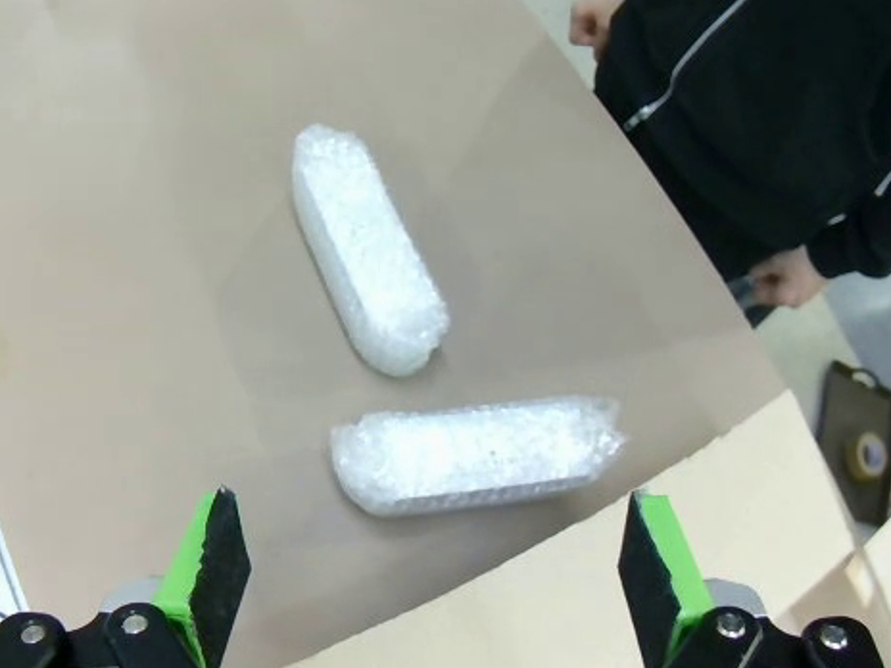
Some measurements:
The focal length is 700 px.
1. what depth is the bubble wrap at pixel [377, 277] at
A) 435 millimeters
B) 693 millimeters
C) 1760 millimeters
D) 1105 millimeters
A) 435 millimeters
